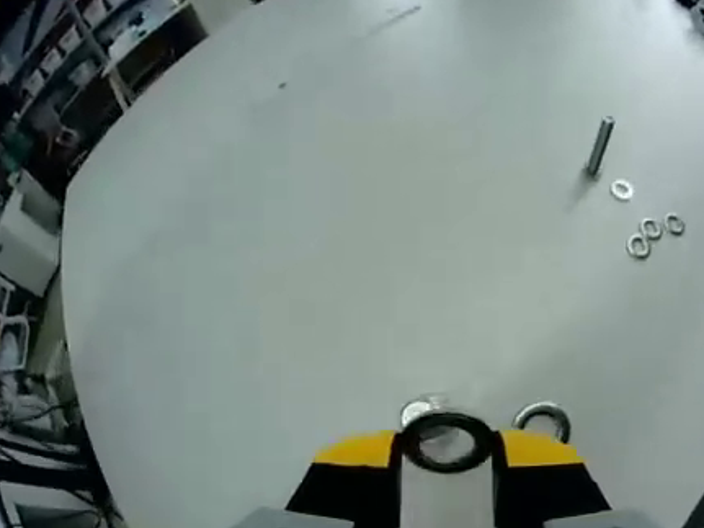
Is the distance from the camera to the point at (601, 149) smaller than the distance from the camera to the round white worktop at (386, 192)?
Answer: yes
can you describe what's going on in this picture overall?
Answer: a gripper with black and yellow fingers is holding a dark ring over a pale worktop. some small metal parts, including a bolt-like piece standing up and several rings, are spread out on the right side. there's a cluttered room with shelves off to the left.
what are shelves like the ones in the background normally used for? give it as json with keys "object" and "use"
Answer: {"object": "shelves", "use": "storing and organising things"}
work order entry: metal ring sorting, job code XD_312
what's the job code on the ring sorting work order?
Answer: the job code is XD_312.
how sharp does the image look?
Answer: a bit soft and blurry
